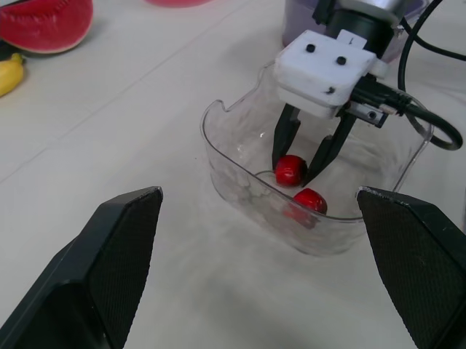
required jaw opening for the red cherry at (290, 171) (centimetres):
2.8
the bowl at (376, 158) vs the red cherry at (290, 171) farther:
bowl
